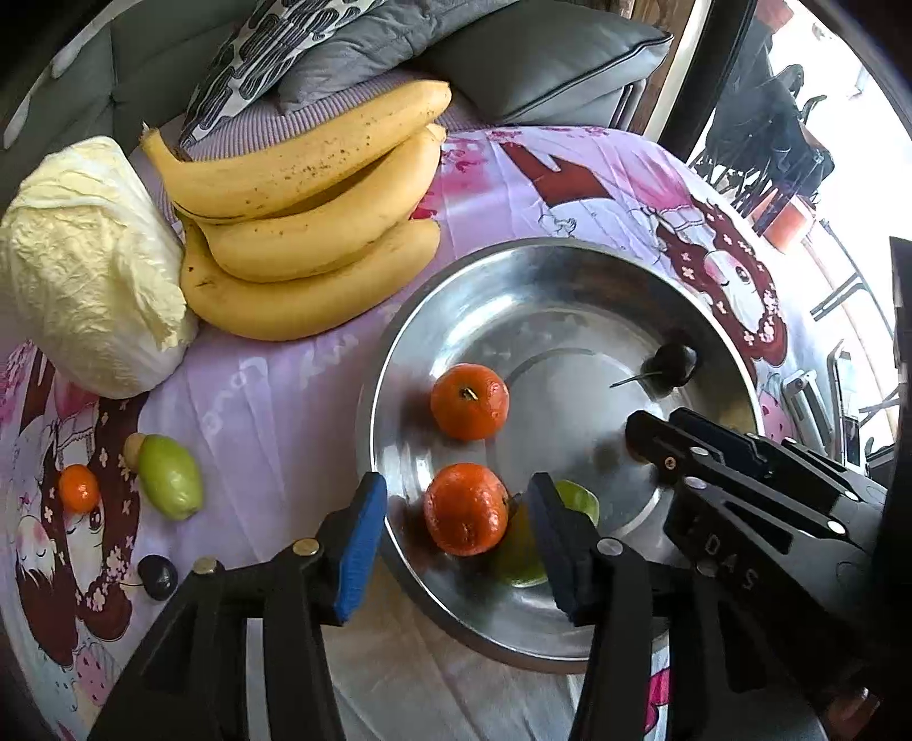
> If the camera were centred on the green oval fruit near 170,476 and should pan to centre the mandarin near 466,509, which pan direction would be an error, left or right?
left
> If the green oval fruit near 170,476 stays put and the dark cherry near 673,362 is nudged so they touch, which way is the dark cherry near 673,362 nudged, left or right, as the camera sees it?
left
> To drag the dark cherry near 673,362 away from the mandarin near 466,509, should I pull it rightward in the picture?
yes
